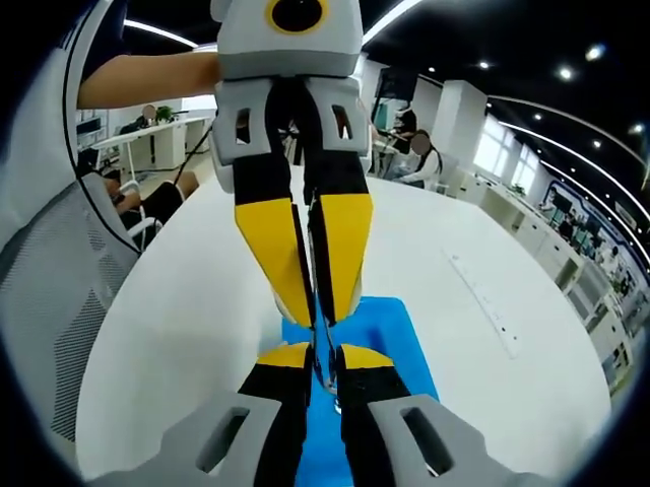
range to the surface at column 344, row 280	7.9 centimetres
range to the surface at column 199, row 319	20.1 centimetres
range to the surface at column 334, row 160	8.7 centimetres
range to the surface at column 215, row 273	26.1 centimetres
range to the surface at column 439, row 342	23.5 centimetres
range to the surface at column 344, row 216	8.2 centimetres
